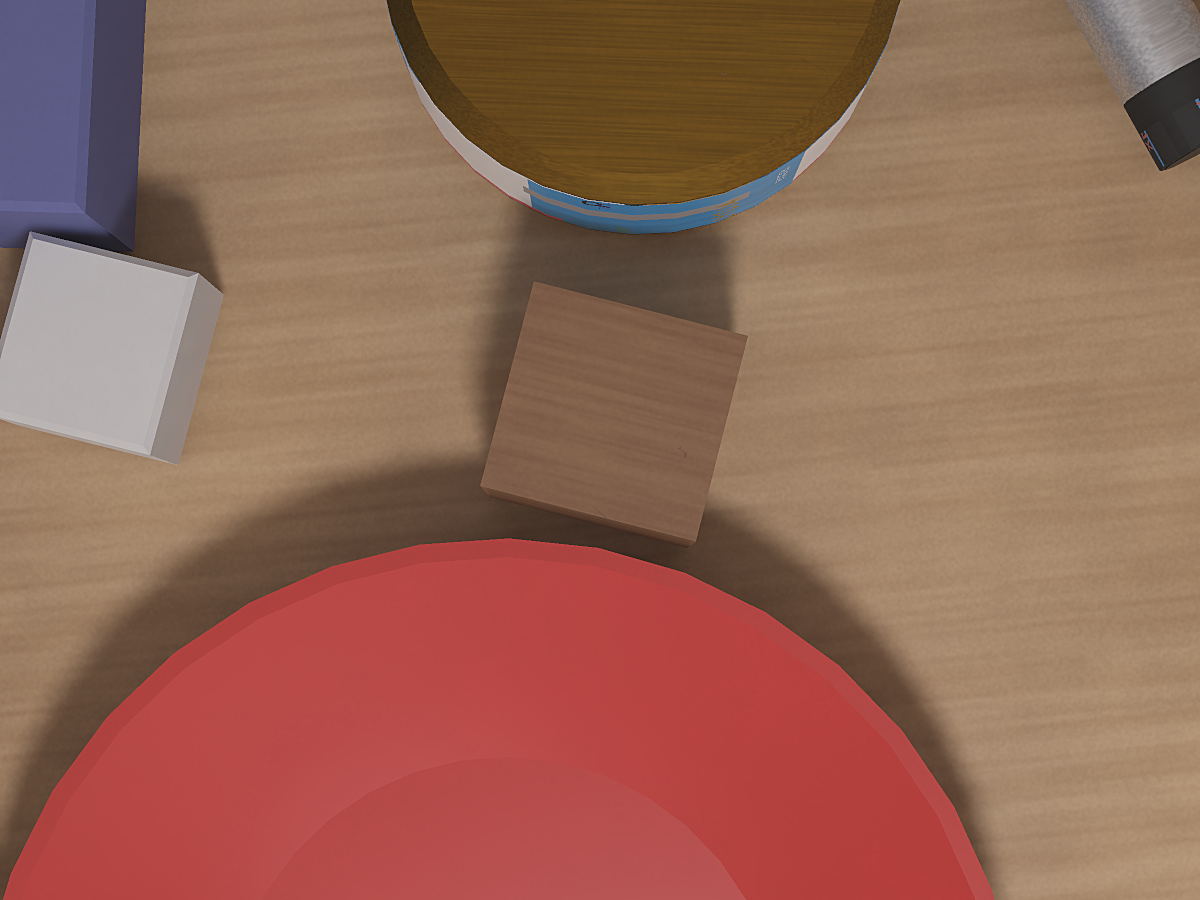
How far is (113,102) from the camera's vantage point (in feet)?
1.148

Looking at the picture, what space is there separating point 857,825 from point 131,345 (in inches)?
5.57

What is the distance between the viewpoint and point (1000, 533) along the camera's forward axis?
36.6 cm

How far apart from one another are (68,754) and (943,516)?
0.156m

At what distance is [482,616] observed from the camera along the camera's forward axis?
34.7cm

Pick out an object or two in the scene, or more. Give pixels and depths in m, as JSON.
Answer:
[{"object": "block", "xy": [105, 347], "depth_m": 0.343}]

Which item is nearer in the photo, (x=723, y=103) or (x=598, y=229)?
(x=723, y=103)

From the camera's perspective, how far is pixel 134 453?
1.176 feet

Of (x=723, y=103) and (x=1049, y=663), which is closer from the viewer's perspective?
(x=723, y=103)

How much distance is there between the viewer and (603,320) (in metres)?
0.337

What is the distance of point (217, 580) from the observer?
1.199 feet

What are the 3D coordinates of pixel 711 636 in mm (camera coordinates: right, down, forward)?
(18, 30, 343)

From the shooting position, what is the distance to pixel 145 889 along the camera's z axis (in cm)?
34.8

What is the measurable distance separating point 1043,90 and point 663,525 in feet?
0.354

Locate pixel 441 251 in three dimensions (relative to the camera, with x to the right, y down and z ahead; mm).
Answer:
(-28, -35, 370)

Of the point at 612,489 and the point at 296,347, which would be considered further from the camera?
the point at 296,347

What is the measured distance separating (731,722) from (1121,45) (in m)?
0.131

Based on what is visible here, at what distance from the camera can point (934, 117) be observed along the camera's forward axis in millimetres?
372
